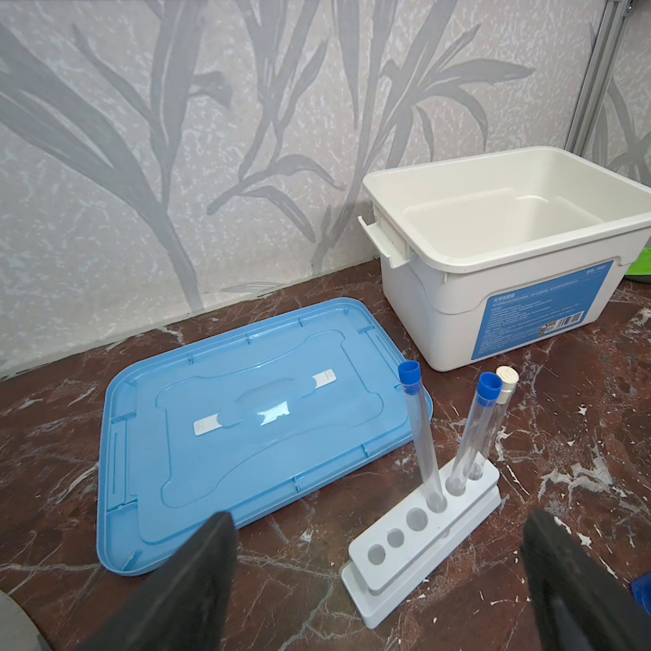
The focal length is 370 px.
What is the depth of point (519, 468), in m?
0.378
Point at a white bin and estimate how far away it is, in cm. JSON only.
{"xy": [488, 281], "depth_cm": 37.4}
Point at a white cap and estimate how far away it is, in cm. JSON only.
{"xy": [506, 371], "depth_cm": 25.6}
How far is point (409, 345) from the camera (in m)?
0.505
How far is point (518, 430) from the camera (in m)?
0.410
